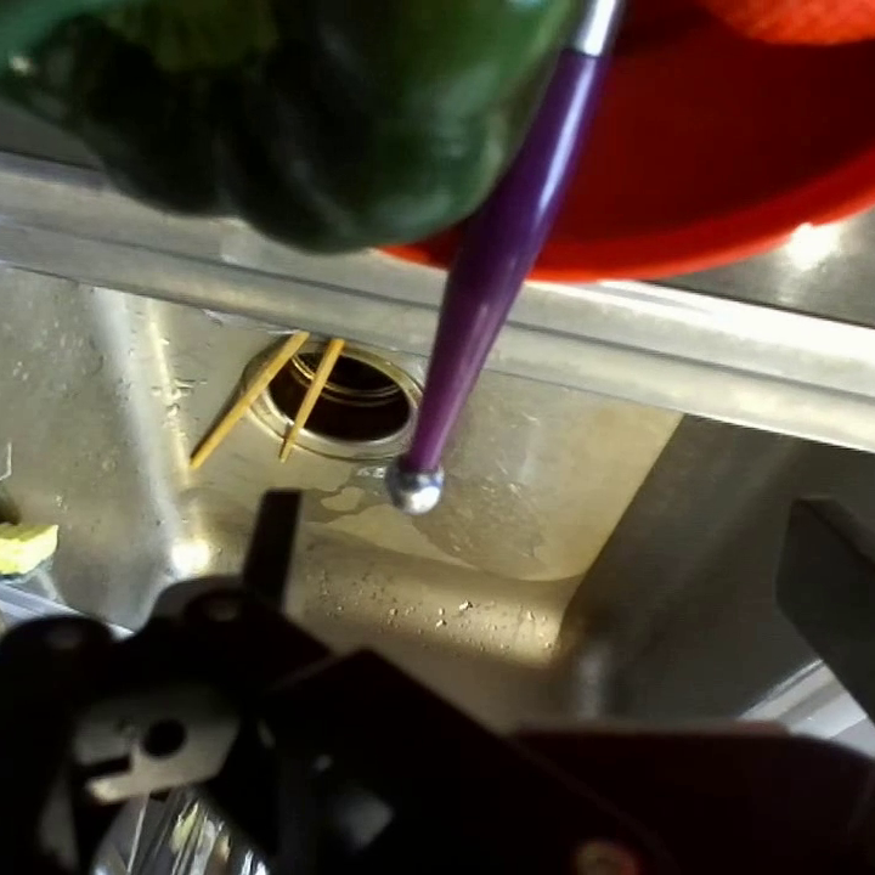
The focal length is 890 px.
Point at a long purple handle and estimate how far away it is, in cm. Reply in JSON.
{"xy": [509, 226], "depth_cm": 13.9}
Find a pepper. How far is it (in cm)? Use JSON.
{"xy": [315, 117], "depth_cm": 8.9}
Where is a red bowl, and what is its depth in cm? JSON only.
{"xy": [757, 137], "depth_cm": 13.8}
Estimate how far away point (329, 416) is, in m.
0.567
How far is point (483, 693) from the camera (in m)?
0.709
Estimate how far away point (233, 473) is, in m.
0.630
